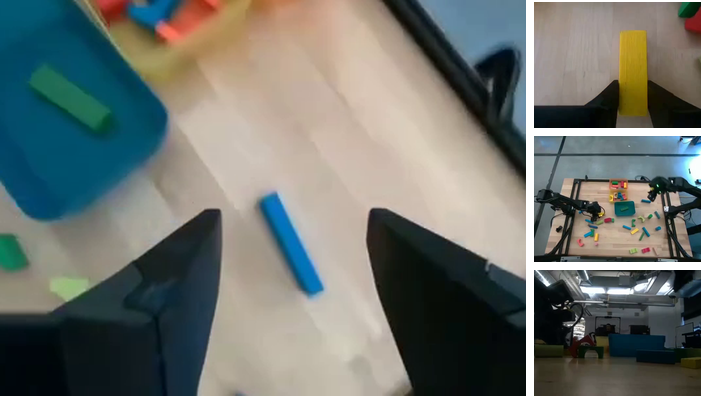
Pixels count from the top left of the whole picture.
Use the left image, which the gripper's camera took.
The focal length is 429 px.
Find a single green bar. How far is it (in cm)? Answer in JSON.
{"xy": [72, 101], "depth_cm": 36.8}
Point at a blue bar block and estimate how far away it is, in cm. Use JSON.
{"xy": [288, 243], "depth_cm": 35.7}
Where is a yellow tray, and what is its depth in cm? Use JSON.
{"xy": [229, 13], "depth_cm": 34.7}
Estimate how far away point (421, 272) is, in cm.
8.1
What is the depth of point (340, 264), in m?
0.381
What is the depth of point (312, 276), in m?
0.352
